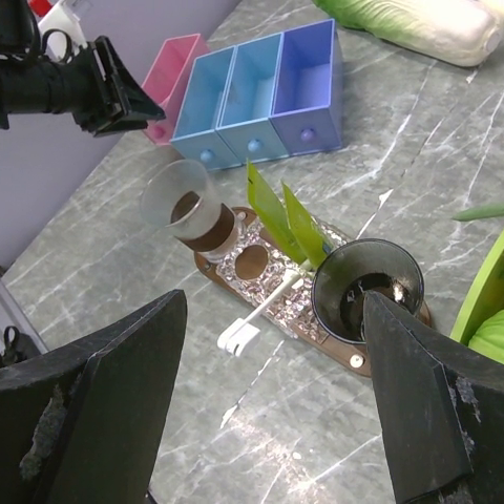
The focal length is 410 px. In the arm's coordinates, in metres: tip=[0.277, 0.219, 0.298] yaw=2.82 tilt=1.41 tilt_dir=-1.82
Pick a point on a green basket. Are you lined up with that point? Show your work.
Green basket: at (491, 289)
Going straight down, the gripper lands at: (403, 412)
Error right in the image ~ 0.093 m
Error up in the image ~ 0.083 m
Image right, in the arm's axes = (cos(yaw), sin(yaw)) = (cos(2.82), sin(2.82)) = (-0.949, 0.316)
Image up, in the arm's axes = (-sin(yaw), cos(yaw)) = (-0.316, -0.949)
Move = error right * image right + error up * image up = 0.093 * (-0.949, 0.316) + 0.083 * (-0.316, -0.949) = (-0.114, -0.049) m
New position = tip + move = (0.277, 0.219) + (-0.114, -0.049) = (0.163, 0.170) m
Length of the move = sqrt((-0.114)**2 + (-0.049)**2) = 0.124 m
Lined up (within 0.02 m)? 0.124 >= 0.02, so no
